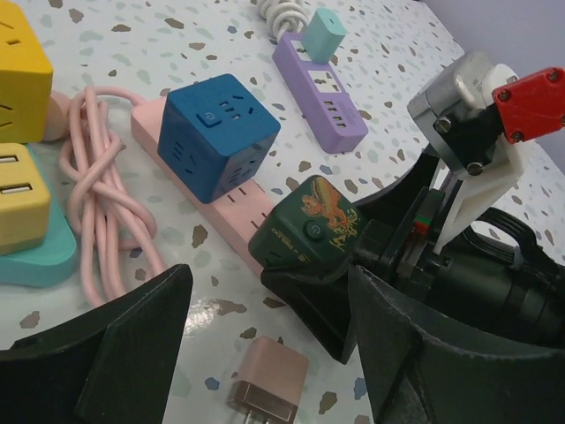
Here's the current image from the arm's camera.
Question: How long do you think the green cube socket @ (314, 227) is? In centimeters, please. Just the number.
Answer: 6.7

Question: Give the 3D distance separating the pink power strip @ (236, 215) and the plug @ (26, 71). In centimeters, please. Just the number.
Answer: 15.2

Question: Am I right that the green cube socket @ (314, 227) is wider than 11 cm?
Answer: No

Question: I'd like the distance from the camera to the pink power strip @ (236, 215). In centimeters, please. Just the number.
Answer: 26.6

